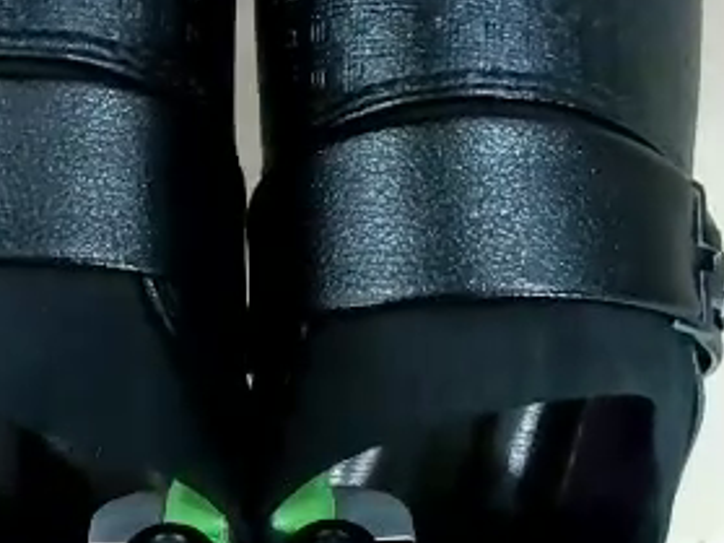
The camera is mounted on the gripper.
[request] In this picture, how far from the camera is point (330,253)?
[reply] 5 in
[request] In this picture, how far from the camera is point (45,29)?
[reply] 4 in
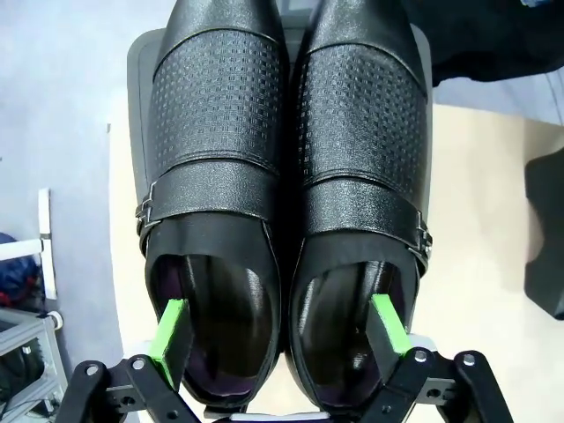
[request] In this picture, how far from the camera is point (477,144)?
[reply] 12 in
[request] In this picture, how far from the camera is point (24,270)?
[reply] 44 in
